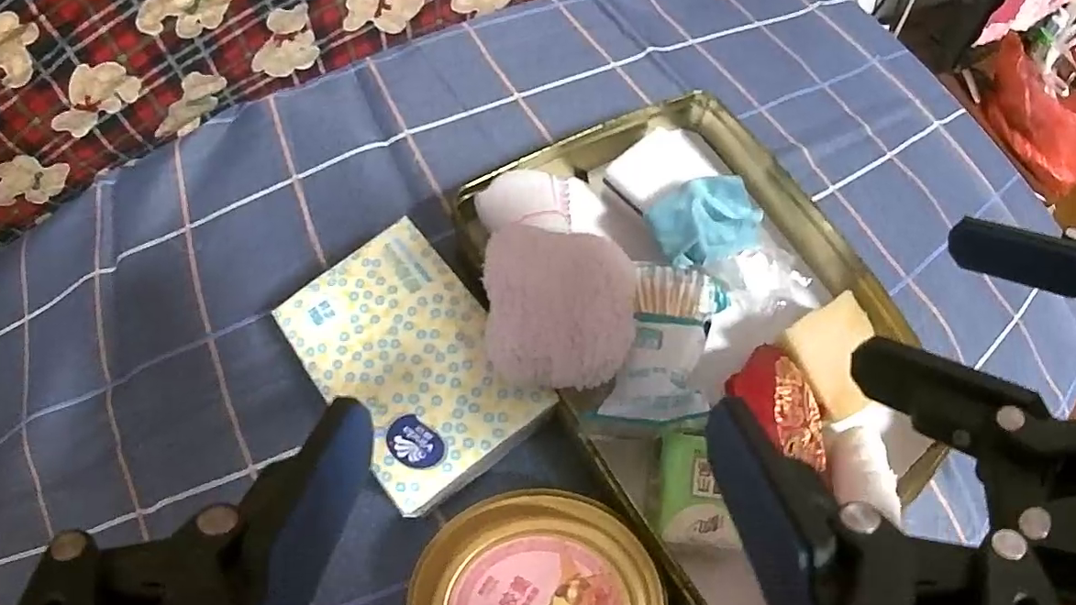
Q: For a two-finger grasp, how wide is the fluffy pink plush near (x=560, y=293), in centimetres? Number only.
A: 6.6
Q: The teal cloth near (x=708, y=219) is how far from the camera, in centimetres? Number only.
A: 31.5
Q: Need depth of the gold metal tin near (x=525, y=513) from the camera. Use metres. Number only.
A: 0.232
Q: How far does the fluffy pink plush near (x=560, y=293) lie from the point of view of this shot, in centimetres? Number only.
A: 23.9
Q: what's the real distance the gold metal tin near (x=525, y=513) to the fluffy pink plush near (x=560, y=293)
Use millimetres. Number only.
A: 100
